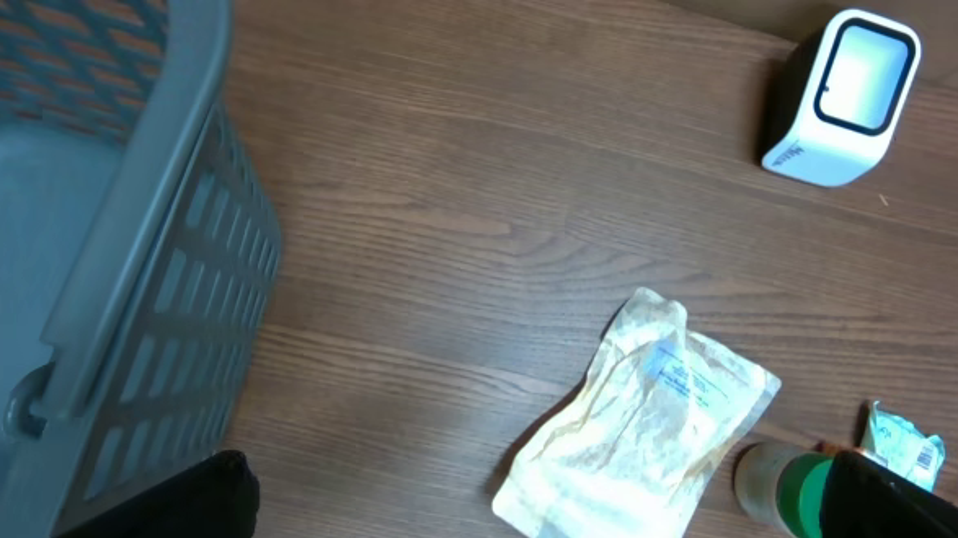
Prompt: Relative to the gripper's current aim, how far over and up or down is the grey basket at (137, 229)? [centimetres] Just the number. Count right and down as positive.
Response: -11.2, -2.1

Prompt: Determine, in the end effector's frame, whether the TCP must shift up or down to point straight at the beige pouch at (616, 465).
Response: down

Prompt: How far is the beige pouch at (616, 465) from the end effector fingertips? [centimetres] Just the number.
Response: 34.4

